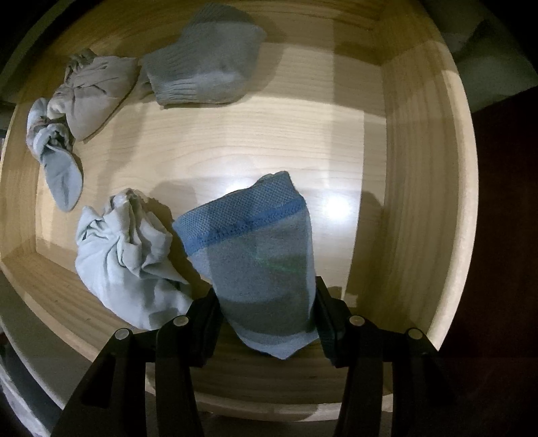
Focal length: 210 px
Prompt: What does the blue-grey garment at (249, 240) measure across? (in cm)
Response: Width-wise, the blue-grey garment at (249, 240) comes in at 4.7 cm.

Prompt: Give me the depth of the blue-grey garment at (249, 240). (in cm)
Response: Seen from the camera, the blue-grey garment at (249, 240) lies at a depth of 8.2 cm.

